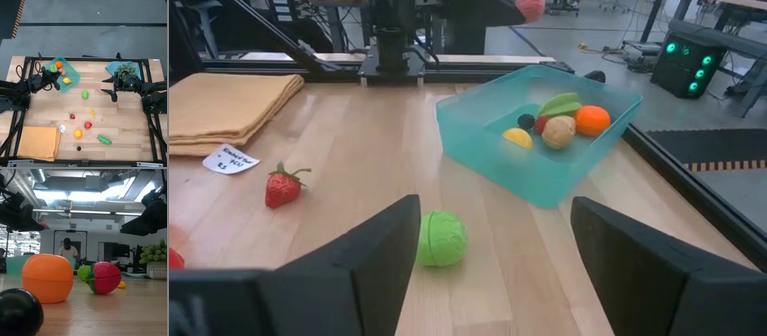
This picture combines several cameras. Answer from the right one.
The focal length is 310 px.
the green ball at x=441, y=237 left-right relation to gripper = left
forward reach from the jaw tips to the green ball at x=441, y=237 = 11.9 cm
